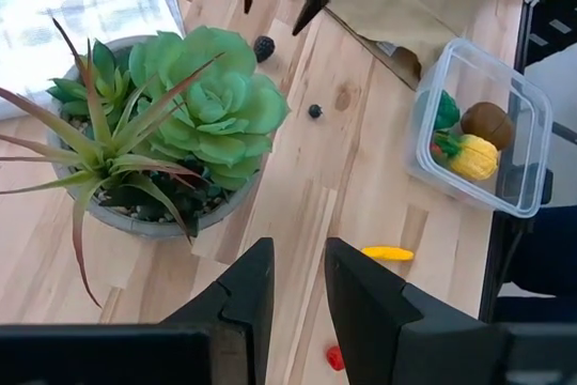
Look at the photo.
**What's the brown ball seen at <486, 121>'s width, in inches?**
About 1.7in

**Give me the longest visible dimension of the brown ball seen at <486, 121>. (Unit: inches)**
About 2.5in

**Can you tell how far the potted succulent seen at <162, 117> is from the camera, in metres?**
About 0.167m

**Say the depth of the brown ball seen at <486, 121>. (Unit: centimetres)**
About 42.3cm

